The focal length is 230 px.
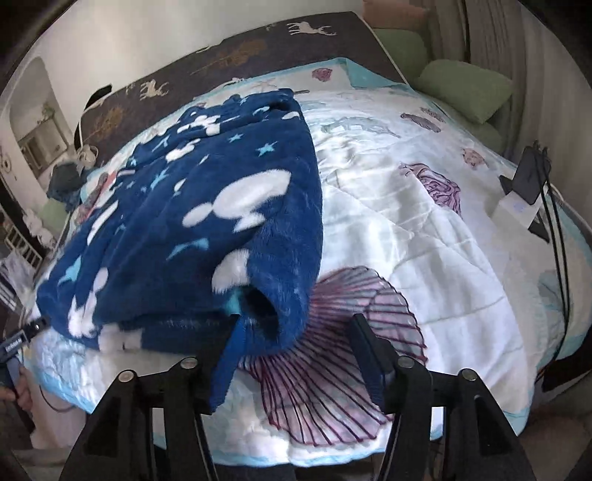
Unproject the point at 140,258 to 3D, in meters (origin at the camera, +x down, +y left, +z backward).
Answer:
(-0.001, 0.122, -0.147)

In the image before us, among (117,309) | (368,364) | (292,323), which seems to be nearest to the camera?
(368,364)

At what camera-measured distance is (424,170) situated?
205mm

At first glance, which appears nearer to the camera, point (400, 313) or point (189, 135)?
point (400, 313)

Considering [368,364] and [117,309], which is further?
[117,309]

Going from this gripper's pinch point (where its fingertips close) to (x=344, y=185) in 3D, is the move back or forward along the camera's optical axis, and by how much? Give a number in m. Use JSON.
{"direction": "forward", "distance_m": 0.047}

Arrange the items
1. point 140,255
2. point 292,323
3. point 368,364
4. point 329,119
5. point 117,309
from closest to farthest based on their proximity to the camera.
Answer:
1. point 368,364
2. point 292,323
3. point 117,309
4. point 140,255
5. point 329,119

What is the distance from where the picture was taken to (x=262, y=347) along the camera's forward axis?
4.14 inches

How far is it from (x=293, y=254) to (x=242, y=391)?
75mm

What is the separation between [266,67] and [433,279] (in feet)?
3.675

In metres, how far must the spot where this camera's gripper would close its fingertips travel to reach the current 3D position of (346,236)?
0.061

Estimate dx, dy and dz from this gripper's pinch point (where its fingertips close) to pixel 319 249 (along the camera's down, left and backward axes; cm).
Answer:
(-4.2, -1.1, -0.1)

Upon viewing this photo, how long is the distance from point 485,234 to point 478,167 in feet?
0.554

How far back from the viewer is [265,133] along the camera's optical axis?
235mm

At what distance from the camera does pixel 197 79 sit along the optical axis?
31.93 inches

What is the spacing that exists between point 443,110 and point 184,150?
0.774 m

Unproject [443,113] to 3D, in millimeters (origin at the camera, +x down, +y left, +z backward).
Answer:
(-457, -454, -491)

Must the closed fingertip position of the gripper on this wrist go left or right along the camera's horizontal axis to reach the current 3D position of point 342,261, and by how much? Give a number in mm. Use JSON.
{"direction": "right", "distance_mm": 25}

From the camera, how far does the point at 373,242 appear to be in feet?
0.447

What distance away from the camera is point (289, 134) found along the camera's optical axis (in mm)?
219

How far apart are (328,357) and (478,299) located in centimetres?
9.1

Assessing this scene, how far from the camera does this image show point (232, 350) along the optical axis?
0.294 feet

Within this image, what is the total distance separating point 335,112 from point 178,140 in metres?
0.279

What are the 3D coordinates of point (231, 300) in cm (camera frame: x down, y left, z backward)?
(2.0, 3.3, -10.8)

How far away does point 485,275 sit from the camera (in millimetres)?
103

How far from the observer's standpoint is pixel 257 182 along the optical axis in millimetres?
159

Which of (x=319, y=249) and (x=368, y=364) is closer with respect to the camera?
(x=368, y=364)
